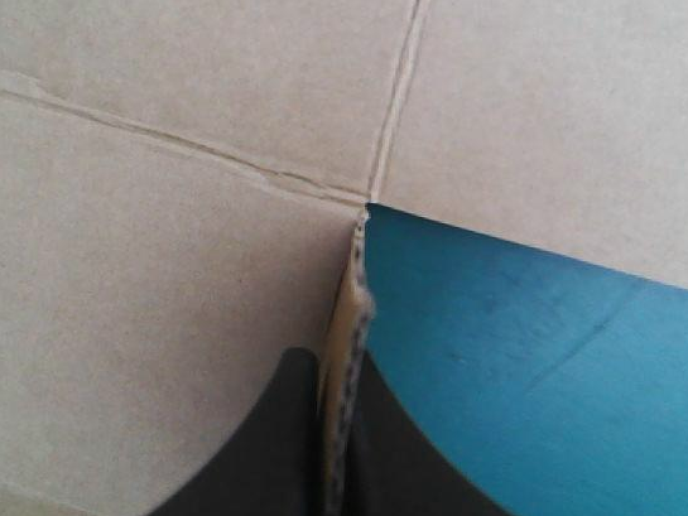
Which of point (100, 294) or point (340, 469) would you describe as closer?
point (340, 469)

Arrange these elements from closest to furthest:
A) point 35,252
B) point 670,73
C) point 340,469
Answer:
point 340,469
point 670,73
point 35,252

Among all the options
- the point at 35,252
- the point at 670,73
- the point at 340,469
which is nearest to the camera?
the point at 340,469

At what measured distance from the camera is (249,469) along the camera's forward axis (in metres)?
0.079

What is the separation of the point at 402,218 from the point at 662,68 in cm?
6.6

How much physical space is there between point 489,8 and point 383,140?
0.124 feet

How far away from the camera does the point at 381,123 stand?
0.151 m

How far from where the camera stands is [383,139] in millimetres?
152

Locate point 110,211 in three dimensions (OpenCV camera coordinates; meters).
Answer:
(-0.062, -0.012, 0.164)

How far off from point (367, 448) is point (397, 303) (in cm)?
8.1

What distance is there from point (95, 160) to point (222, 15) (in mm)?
51

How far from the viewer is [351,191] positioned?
0.156 meters

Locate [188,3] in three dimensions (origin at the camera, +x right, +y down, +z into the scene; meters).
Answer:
(-0.037, -0.061, 0.147)

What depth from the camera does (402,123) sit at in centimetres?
15.0

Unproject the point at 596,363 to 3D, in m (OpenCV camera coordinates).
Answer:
(0.064, 0.027, 0.164)

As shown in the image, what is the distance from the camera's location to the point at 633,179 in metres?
0.148

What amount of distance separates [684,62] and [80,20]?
5.57 inches

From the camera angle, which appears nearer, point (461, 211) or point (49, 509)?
point (461, 211)

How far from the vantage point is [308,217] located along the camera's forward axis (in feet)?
0.521

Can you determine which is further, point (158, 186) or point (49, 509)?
point (49, 509)

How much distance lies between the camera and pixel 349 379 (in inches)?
4.11

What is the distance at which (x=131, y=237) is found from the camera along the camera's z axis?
0.166 m

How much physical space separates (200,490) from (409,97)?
0.104m
